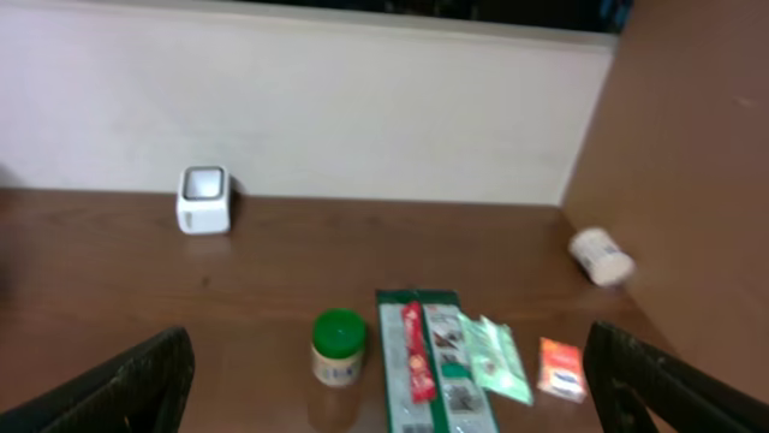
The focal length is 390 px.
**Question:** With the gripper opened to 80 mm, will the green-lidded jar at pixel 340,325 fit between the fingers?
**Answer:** yep

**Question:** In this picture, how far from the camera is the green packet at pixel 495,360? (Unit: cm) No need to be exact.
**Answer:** The depth is 54 cm.

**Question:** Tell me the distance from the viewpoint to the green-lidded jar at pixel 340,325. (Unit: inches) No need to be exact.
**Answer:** 20 in.

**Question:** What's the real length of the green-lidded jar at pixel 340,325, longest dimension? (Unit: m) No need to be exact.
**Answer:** It comes to about 0.10 m.

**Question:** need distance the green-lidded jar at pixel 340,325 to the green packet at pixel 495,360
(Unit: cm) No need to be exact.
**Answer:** The distance is about 22 cm.

